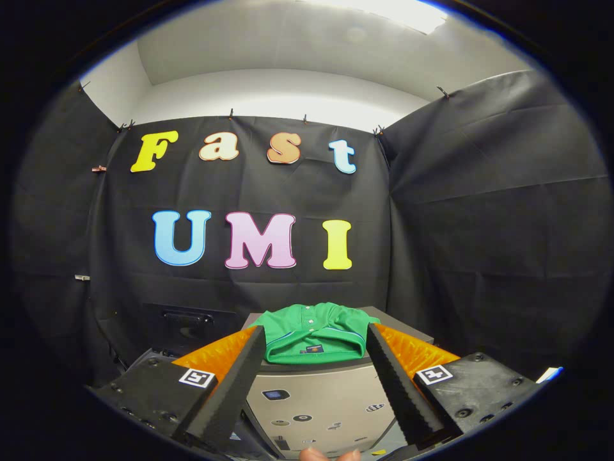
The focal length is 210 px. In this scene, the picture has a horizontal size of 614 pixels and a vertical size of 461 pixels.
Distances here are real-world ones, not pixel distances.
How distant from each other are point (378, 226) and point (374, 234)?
0.196 ft

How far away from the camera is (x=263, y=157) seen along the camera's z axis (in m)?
1.132

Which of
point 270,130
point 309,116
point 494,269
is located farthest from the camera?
point 309,116

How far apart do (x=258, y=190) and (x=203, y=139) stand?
1.815ft

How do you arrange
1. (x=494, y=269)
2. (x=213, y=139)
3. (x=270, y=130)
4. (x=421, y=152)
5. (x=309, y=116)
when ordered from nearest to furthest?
(x=494, y=269)
(x=421, y=152)
(x=213, y=139)
(x=270, y=130)
(x=309, y=116)

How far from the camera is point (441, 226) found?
2.530 feet

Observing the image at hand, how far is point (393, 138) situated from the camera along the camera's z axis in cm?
114.8

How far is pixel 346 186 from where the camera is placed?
121.6 centimetres

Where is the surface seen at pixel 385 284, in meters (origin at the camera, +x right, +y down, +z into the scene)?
(0.445, 0.348, 1.089)

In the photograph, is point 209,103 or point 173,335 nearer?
point 173,335

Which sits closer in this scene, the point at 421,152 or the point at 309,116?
the point at 421,152

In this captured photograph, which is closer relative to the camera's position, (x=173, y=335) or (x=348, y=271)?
(x=173, y=335)

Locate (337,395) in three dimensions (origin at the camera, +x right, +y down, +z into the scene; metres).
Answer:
(0.049, 0.332, 0.254)

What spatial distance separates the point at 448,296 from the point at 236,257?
0.994 meters

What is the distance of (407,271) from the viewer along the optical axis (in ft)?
3.246

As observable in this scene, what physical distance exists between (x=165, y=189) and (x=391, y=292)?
141.0 centimetres

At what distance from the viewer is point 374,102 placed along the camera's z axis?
153.6cm

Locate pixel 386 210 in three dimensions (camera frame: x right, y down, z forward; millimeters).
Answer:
(469, -140, 1173)

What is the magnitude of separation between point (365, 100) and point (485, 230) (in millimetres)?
1690

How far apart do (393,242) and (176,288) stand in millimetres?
1185

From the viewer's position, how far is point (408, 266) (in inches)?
39.07

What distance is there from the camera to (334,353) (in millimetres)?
286

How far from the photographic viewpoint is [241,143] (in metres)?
1.114
